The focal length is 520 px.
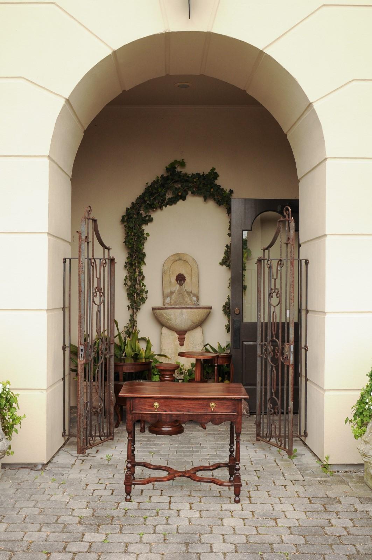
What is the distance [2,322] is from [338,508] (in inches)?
109

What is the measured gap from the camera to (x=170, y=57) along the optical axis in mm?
4570

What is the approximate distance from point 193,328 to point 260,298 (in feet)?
5.81

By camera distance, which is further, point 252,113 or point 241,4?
point 252,113

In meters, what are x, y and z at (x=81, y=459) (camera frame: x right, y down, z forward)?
(-0.85, 1.45, 4.22)

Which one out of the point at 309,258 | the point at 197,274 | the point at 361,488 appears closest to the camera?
the point at 361,488

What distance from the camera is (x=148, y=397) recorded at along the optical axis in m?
3.43

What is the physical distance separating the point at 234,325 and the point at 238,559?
11.2ft

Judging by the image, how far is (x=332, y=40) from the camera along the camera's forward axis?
4133mm

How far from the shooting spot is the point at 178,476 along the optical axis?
138 inches

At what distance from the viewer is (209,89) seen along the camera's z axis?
613 cm

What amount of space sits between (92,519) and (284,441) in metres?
1.83

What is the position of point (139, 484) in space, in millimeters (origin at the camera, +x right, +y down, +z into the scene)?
(-321, 1411, 3578)

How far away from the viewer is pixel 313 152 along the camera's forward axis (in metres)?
4.39

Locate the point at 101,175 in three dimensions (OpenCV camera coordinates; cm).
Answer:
(-110, -136, 675)

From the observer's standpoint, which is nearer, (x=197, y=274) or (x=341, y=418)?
(x=341, y=418)

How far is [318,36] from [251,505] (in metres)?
3.54

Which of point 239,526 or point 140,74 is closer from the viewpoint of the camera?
point 239,526

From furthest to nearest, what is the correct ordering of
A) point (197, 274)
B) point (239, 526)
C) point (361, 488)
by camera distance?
point (197, 274) → point (361, 488) → point (239, 526)

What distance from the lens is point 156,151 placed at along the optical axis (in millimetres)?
6773

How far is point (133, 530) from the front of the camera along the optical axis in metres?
2.99

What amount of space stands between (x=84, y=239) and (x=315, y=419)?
242 centimetres

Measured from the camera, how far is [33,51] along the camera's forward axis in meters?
4.06
